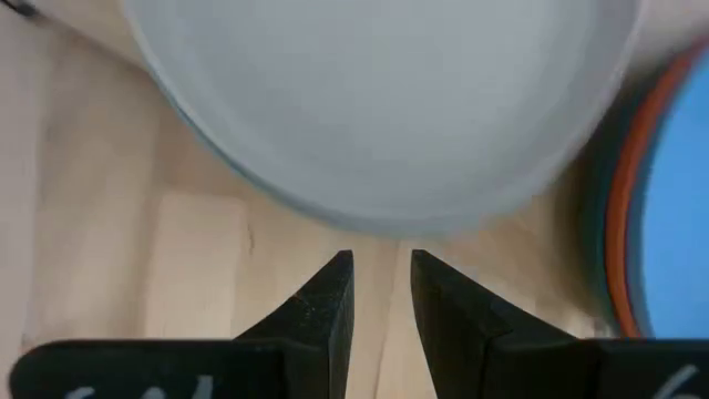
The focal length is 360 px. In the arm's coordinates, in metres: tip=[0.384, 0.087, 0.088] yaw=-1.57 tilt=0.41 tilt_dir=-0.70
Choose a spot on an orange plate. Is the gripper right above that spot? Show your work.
Orange plate: pixel (648, 116)
Going straight down, the gripper lands at: (326, 225)
Gap right in the picture ≈ 0.131 m
Gap up in the picture ≈ 0.054 m
Picture right, in the arm's axes = (cos(yaw), sin(yaw)) = (cos(-1.57), sin(-1.57)) = (0.001, -1.000)
Picture up, in the arm's axes = (-sin(yaw), cos(yaw)) = (1.000, 0.001)
Move = gap right × picture right + gap up × picture up = 0.131 × (0.001, -1.000) + 0.054 × (1.000, 0.001) = (0.054, -0.131) m
Target = tip + move = (0.384, 0.087) + (0.054, -0.131) = (0.438, -0.044) m
Length of the move = √(0.054² + (-0.131)²) = 0.142 m
Lined up (within 0.02 m)? 0.142 ≥ 0.02, so no
